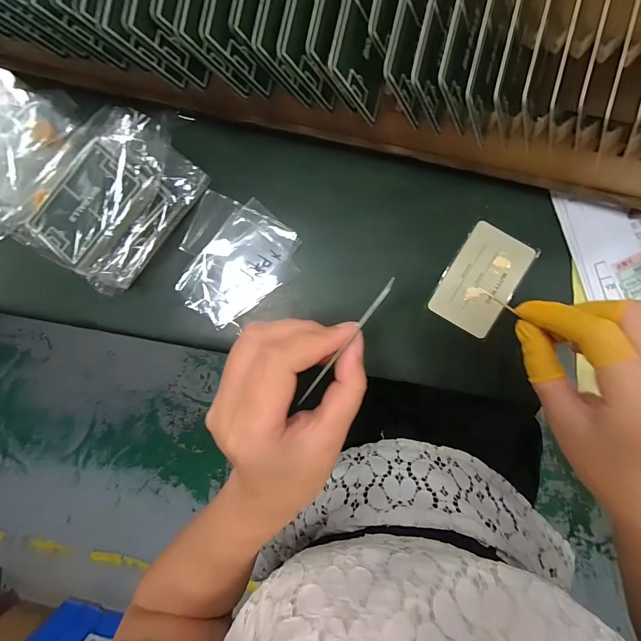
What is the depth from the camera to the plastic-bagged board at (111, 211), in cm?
26.6
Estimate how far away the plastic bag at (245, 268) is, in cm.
28.1
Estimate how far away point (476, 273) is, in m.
0.273
